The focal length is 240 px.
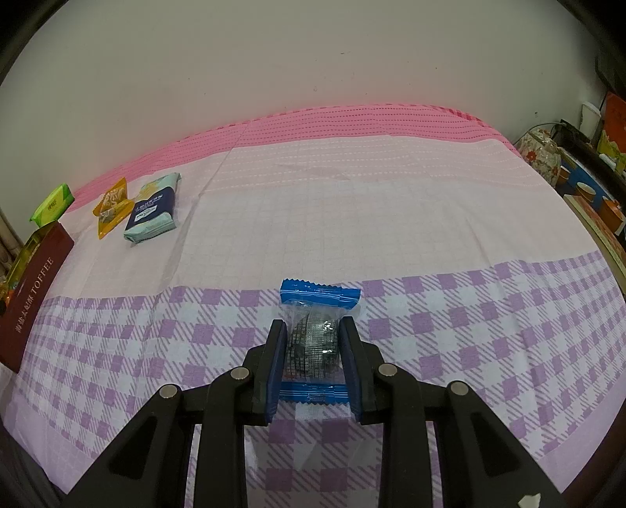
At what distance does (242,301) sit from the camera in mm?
145

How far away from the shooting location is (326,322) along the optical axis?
0.381 ft

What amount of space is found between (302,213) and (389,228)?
0.071 m

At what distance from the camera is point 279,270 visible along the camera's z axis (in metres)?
0.160

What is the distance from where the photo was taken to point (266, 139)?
1.067 feet

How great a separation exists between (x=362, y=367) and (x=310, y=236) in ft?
0.379

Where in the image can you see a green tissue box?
[53, 205]

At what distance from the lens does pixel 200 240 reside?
0.606 ft

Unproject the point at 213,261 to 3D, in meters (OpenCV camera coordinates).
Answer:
(-0.073, -0.003, 0.168)

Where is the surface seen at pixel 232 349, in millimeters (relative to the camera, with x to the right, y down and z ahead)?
(-45, 47, 125)

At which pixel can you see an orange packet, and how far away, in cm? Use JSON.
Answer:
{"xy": [112, 211], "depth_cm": 22.6}

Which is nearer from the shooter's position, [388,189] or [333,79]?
[388,189]

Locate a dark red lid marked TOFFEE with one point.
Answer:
(35, 289)

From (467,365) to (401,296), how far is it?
0.059 metres

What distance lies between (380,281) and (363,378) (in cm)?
8.1

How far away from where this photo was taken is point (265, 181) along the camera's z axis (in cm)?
23.7

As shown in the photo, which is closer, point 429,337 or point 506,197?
point 429,337

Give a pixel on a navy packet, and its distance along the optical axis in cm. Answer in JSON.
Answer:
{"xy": [151, 213], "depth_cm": 20.4}

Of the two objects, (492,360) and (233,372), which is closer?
(233,372)

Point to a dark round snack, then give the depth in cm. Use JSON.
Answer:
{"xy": [313, 344], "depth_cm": 11.0}

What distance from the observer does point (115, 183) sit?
0.344 metres

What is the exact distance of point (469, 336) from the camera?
0.375 ft
